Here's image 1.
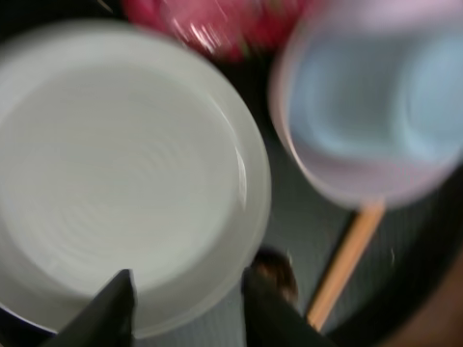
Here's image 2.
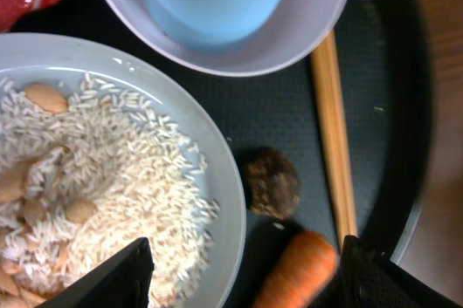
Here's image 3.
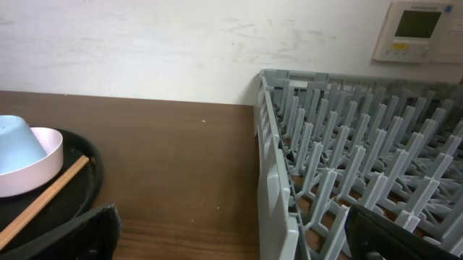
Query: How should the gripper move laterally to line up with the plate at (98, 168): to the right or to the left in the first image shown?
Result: Left
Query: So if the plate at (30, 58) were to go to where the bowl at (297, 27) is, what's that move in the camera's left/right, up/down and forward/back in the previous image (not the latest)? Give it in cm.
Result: Right 12.7 centimeters, up 1.7 centimeters, forward 0.7 centimeters
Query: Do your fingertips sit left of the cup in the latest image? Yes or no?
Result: No
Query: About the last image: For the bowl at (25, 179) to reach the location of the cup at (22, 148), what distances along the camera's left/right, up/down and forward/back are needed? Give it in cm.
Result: Left 0.6 centimeters, up 3.9 centimeters, forward 0.2 centimeters
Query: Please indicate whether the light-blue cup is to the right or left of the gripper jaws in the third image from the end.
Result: Right
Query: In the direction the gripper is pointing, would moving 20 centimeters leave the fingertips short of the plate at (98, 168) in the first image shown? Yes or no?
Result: No
